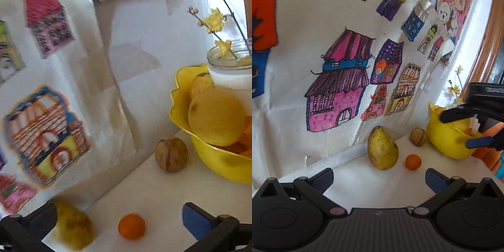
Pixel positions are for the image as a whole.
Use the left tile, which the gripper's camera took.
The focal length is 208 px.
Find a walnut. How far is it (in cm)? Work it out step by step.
Pixel: (171, 154)
Edge pixels: (168, 138), (175, 172)
Span in the image = √((175 - 168)² + (172 - 138)²) = 35 px
Real span ≈ 4.8 cm
Depth = focal length × real span / span in the image = 208 × 4.8 / 35 = 28.5 cm
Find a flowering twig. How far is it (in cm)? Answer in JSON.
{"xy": [214, 20], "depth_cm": 20.0}
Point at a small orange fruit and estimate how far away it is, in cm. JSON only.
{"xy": [131, 226], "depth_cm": 23.3}
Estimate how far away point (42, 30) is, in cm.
14.7
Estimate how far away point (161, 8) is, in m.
0.211
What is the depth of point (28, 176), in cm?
20.6
